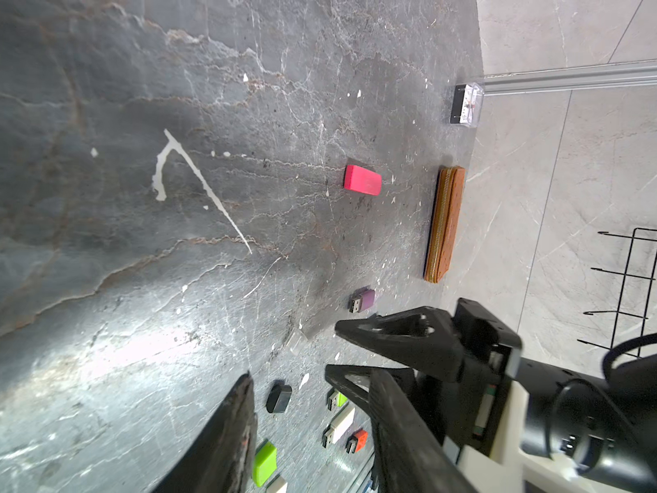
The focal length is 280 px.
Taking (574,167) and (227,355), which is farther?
(574,167)

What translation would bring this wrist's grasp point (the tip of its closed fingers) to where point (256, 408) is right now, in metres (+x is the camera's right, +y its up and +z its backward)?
(-0.016, 0.004, 0.017)

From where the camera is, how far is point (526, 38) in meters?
0.58

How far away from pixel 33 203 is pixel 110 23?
5.6cm

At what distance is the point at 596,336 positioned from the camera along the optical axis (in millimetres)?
652

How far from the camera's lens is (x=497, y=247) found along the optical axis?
758mm

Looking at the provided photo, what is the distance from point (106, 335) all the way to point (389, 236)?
281mm

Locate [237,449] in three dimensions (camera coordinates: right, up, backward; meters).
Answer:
(-0.022, -0.045, -0.066)

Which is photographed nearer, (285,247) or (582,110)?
(285,247)

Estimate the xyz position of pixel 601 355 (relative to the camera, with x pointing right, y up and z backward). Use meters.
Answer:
(0.596, -0.222, -0.647)

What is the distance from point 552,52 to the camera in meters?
0.61

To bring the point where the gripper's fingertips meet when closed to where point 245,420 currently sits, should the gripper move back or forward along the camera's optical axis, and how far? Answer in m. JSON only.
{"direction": "back", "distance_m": 0.024}

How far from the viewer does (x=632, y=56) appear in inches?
23.19

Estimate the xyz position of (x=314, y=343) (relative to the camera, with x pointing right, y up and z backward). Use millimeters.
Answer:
(-12, -74, -228)

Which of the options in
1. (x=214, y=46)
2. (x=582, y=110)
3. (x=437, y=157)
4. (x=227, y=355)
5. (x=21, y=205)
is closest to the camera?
(x=21, y=205)

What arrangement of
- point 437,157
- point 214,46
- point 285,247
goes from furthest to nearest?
point 437,157, point 285,247, point 214,46

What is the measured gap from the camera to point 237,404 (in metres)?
0.07

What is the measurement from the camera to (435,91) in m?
0.37

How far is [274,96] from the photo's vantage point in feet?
0.46

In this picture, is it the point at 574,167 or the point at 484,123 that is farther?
the point at 484,123

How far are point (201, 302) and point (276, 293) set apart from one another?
0.05 metres

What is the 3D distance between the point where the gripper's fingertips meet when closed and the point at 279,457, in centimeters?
16.4

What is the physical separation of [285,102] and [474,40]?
0.55 m

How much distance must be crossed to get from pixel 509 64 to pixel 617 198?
14.53 inches

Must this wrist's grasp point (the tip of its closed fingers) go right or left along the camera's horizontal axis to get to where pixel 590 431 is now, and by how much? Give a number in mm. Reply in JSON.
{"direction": "right", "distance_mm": 153}

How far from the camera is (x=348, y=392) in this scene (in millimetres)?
186
